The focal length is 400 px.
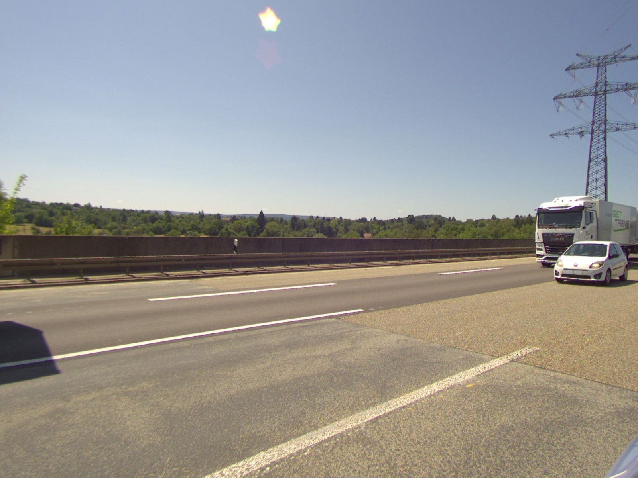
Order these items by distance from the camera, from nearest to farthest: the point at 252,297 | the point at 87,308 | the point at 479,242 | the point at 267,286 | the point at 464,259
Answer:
1. the point at 87,308
2. the point at 252,297
3. the point at 267,286
4. the point at 464,259
5. the point at 479,242

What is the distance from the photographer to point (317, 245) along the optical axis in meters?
20.0

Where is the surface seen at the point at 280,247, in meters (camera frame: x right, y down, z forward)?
(-1.77, 0.37, 18.64)

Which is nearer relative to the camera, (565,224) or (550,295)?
(550,295)

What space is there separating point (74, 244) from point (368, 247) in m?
14.0

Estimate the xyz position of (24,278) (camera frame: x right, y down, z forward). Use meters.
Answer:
(-8.76, 1.12, 12.21)

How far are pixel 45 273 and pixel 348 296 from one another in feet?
32.6

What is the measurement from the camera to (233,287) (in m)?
11.7

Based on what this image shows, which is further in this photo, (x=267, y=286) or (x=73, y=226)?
(x=73, y=226)

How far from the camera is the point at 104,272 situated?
1408 cm

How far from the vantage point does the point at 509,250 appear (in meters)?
30.5

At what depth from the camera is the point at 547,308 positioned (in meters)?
8.51

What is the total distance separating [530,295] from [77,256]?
14153 mm

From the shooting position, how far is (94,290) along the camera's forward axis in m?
10.8

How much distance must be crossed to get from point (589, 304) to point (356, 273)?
8.66 meters

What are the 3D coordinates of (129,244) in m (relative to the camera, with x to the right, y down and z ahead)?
(-6.82, 0.19, 14.60)

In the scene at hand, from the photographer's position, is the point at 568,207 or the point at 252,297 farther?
the point at 568,207

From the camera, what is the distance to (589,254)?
13.3m

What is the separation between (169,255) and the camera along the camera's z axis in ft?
46.9

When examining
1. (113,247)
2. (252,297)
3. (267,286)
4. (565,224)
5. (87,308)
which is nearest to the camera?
(87,308)

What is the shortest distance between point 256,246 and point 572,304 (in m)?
12.5

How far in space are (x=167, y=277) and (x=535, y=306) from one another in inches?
442

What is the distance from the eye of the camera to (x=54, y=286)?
11565mm
